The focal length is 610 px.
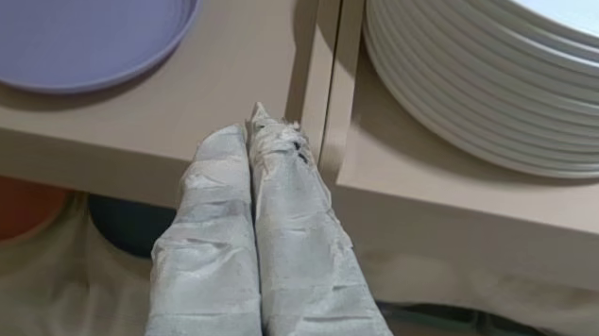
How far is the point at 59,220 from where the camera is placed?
0.781 m

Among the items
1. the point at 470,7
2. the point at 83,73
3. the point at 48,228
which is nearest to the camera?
the point at 470,7

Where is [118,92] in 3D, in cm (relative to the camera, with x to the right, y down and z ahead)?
(-12.7, -5.3, 41.6)

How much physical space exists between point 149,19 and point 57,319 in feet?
1.639

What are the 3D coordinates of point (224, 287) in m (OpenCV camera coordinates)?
(-0.012, 0.018, 0.092)

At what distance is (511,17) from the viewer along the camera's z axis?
33.1 cm

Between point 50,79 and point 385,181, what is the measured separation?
0.239m

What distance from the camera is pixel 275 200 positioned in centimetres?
10.8

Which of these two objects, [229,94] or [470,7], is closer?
[470,7]

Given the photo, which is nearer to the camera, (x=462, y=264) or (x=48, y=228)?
(x=462, y=264)

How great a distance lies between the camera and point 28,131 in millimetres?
393

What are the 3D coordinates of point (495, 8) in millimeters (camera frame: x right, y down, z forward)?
(99, -82, 333)

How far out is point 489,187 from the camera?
1.373 feet

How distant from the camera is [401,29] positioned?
0.397m

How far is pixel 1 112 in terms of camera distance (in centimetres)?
39.6

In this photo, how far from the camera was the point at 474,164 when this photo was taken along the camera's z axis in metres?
0.425

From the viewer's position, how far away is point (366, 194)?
0.410 meters

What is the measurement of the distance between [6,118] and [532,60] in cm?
32.6

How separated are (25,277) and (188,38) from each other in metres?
0.476

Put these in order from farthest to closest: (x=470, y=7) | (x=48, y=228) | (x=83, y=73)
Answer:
(x=48, y=228) > (x=83, y=73) > (x=470, y=7)

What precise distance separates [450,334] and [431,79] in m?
0.569

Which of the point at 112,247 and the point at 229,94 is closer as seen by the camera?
the point at 229,94
